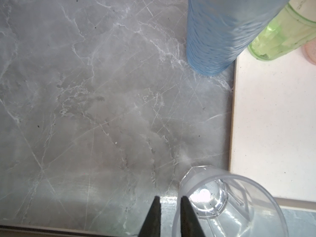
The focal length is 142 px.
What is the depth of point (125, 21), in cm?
21.4
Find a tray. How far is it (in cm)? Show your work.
Pixel: (302, 131)
Edges: (302, 200), (311, 64)
Apparent size = √((311 − 302)² + (200 − 64)²) = 136 px
True size ≈ 17.5 cm
Depth = focal length × true size / apparent size = 142 × 17.5 / 136 = 18.3 cm
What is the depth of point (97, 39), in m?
0.21
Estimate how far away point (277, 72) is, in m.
0.20
